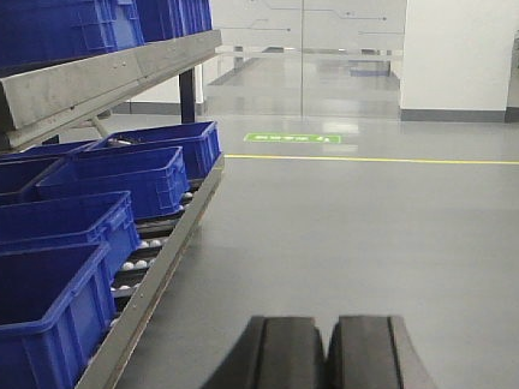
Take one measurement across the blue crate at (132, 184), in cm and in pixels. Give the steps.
Actual span ≈ 48.8 cm
Edges: (37, 188), (187, 182)
Apparent span = √((187 - 37)² + (188 - 182)²) = 150 px
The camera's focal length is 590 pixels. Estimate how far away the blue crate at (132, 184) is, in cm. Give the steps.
Depth = focal length · actual span / apparent span = 590 · 48.8 / 150 = 191.9 cm
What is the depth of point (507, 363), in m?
1.754
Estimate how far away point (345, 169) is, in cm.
378.4
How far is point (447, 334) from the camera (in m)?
1.897
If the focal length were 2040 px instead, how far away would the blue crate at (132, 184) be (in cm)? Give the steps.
Depth = focal length · actual span / apparent span = 2040 · 48.8 / 150 = 663.7 cm
